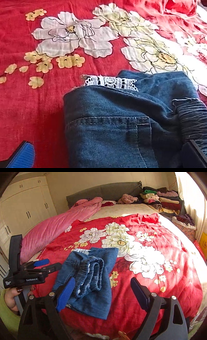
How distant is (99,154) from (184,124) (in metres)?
0.083

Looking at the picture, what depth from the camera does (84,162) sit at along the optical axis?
0.475 feet

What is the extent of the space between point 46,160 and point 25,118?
0.061 m

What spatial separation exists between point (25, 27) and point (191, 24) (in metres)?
0.434

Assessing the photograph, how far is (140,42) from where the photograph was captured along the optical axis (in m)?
0.354

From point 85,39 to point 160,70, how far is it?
14.3cm

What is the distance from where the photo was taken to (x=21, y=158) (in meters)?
0.091

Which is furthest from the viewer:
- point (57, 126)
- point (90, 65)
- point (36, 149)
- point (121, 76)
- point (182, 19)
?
point (182, 19)

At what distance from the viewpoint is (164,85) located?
0.781ft

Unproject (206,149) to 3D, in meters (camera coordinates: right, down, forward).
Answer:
(0.097, 0.060, 0.146)

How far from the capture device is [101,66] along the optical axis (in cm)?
28.5

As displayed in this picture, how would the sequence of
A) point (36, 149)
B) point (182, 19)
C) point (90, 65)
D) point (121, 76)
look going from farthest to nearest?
point (182, 19)
point (90, 65)
point (121, 76)
point (36, 149)

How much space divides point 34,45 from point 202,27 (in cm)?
46.9

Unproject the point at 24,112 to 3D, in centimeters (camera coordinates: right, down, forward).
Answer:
(-9.7, 3.4, 21.3)

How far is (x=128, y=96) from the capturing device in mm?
189

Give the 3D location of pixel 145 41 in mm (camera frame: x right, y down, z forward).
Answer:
(84, -86, 360)

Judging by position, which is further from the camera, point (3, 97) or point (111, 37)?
point (111, 37)

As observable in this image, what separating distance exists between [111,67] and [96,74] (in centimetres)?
3.0

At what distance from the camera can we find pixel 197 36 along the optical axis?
0.439 meters

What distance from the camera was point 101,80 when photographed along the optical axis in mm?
213

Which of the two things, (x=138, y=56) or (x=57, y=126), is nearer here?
(x=57, y=126)

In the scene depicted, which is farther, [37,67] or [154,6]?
[154,6]

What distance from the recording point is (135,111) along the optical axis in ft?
0.593
